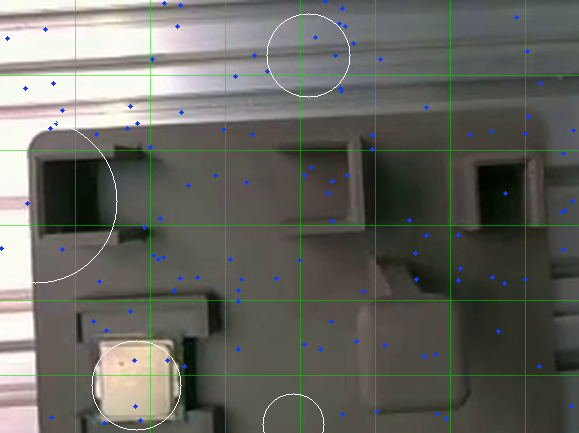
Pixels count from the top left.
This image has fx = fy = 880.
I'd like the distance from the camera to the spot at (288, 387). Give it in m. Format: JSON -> {"answer_m": 0.377}
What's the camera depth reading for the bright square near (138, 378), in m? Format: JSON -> {"answer_m": 0.367}
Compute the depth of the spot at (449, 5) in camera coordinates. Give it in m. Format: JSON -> {"answer_m": 0.372}
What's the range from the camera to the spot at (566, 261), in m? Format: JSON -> {"answer_m": 0.375}
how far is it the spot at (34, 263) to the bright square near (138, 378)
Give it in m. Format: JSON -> {"answer_m": 0.067}
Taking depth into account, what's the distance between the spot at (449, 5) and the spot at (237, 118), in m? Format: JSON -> {"answer_m": 0.105}
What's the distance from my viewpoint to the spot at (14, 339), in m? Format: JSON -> {"answer_m": 0.391}
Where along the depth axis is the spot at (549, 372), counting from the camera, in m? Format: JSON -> {"answer_m": 0.370}
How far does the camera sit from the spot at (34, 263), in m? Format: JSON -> {"answer_m": 0.384}
